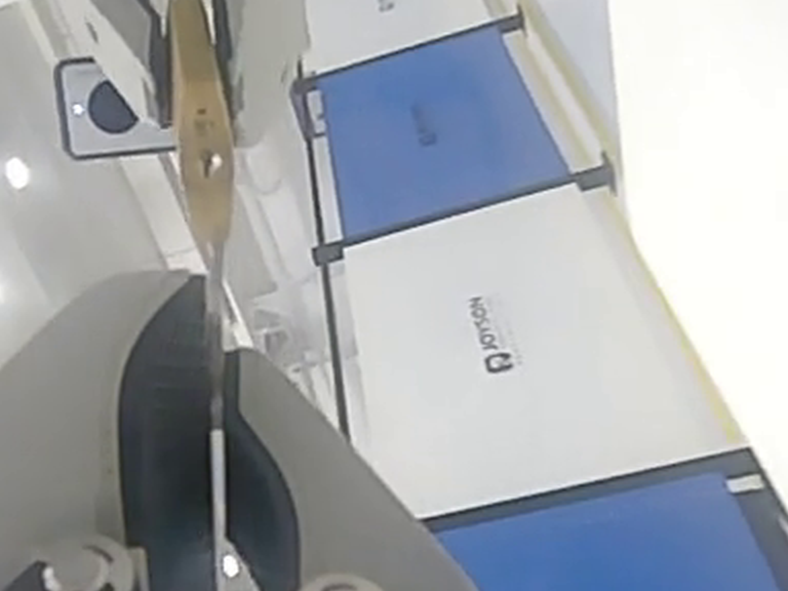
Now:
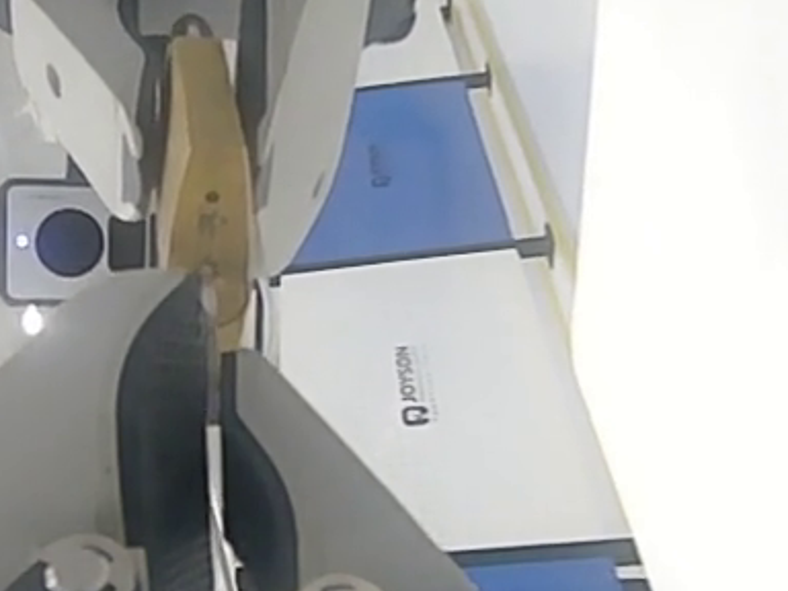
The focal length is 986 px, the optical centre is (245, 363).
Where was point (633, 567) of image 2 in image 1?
[749, 477]
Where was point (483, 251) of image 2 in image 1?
[541, 190]
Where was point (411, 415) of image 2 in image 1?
[494, 363]
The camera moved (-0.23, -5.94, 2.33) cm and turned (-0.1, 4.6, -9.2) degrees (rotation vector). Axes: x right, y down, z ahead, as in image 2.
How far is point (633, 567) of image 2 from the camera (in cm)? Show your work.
Same point in image 1: (749, 477)
Lens distortion: too large to triangulate
Depth ≈ 260.3 cm
